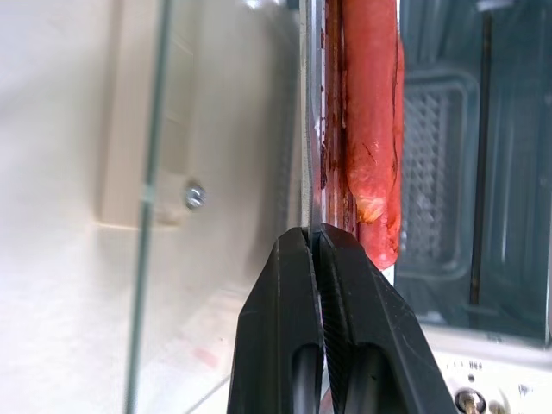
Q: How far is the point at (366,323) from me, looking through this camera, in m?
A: 0.058
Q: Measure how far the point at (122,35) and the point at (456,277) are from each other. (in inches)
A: 12.4
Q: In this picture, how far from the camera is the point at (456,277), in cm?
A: 30.6
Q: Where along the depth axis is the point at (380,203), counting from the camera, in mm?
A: 112
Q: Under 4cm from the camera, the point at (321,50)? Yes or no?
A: no
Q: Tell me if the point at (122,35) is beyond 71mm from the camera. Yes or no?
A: yes
